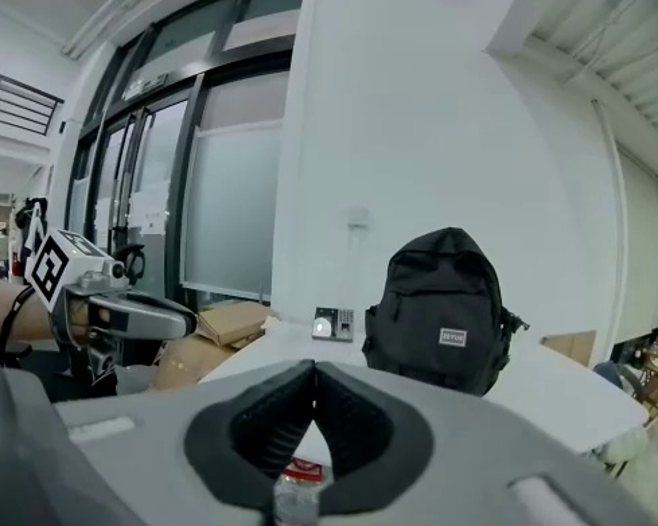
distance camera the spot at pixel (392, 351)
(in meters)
It's roughly 0.395 meters from the lens.
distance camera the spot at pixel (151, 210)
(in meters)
It's roughly 1.335 meters from the lens.
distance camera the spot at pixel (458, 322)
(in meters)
It's roughly 0.361 meters from the lens.
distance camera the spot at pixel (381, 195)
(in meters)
It's roughly 0.862 meters from the lens.
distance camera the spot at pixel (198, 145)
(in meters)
It's roughly 1.308 meters from the lens.
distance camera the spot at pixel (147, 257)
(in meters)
It's roughly 1.358 meters from the lens.
